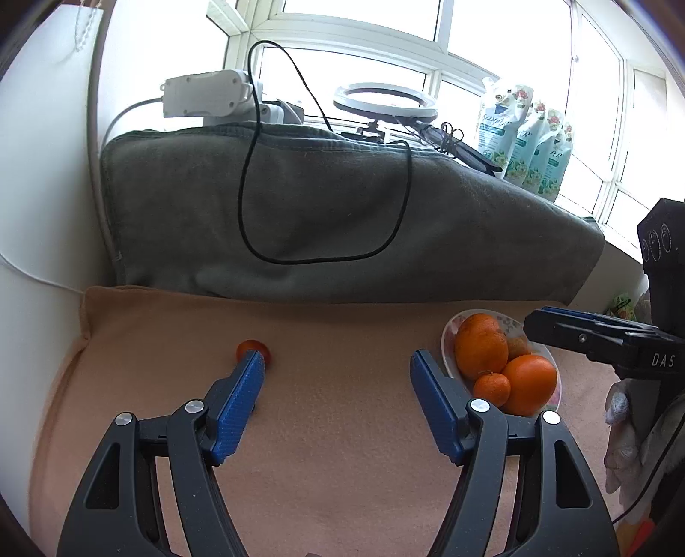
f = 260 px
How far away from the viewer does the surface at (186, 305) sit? about 10.6 inches
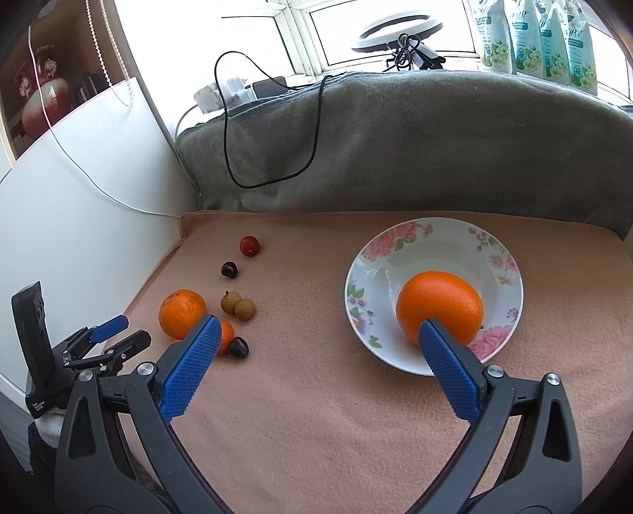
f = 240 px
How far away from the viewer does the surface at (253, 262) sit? about 14.1 inches
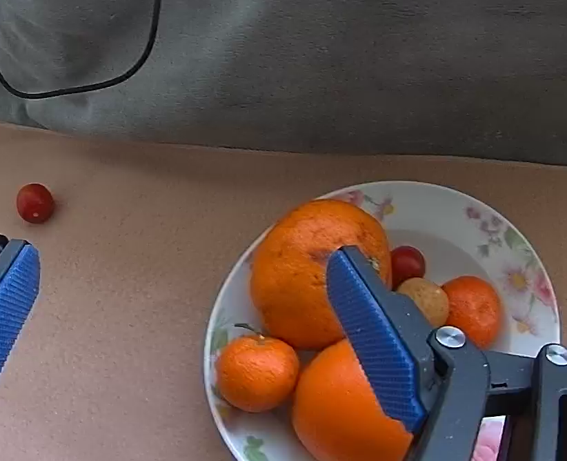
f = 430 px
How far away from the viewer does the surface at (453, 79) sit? about 8.0 inches
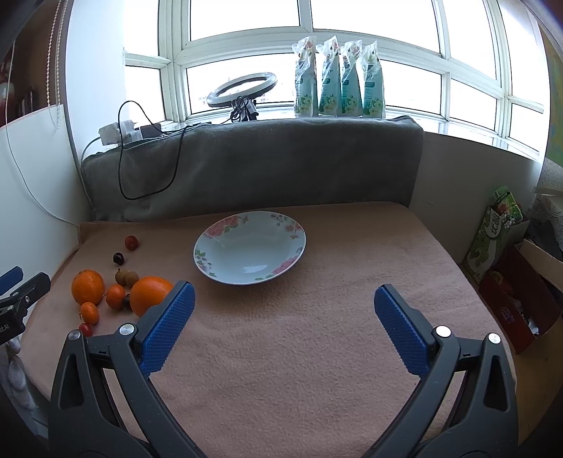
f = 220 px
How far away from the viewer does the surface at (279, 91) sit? about 39.7 inches
